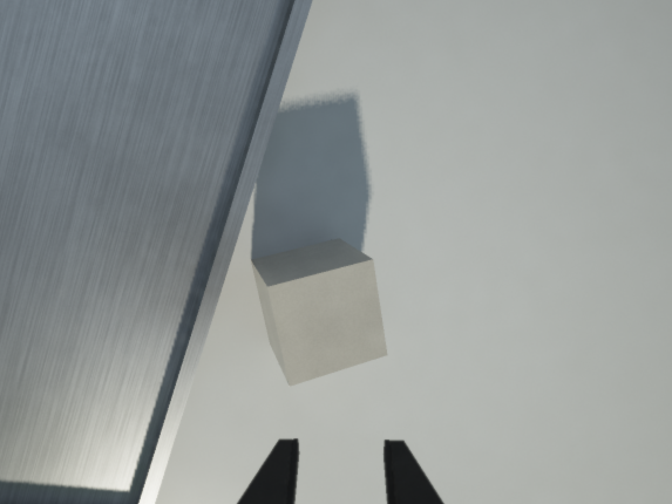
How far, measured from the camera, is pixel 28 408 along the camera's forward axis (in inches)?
8.39

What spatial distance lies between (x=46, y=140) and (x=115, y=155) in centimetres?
2.5

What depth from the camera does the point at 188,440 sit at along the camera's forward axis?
0.243m

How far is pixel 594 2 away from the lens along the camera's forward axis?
25.8 cm

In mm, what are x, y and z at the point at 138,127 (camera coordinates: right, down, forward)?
(-81, -51, 202)

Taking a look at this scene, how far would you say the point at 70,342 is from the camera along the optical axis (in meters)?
0.213

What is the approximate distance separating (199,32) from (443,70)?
11.6 centimetres

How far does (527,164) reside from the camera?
268mm

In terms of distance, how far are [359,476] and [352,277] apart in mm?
143

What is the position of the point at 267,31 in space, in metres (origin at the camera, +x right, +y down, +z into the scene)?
(-0.029, -0.094, 0.209)

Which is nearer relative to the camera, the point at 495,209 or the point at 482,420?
the point at 495,209

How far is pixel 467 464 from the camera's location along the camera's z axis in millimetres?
304

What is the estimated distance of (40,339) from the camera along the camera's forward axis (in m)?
0.208

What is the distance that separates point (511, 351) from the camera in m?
0.294

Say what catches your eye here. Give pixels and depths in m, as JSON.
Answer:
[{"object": "cube", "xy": [320, 308], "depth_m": 0.199}]

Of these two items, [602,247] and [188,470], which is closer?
[188,470]

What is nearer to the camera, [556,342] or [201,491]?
[201,491]

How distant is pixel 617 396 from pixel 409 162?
229 millimetres
